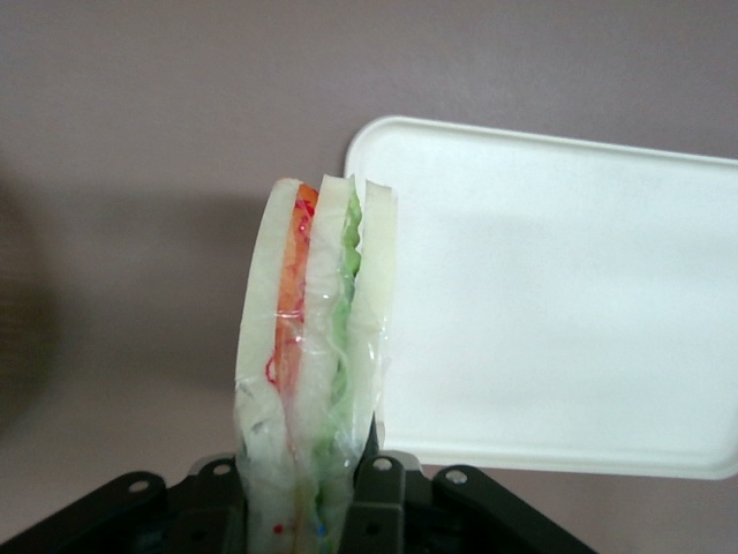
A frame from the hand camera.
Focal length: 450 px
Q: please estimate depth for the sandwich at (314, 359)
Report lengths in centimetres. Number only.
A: 11.6
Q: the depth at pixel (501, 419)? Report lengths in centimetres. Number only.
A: 37.6
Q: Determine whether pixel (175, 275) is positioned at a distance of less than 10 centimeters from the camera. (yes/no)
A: no
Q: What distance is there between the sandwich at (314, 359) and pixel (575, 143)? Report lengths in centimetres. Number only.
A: 28.8
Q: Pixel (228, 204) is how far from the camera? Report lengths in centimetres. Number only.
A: 32.1
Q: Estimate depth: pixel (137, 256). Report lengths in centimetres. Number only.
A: 32.7
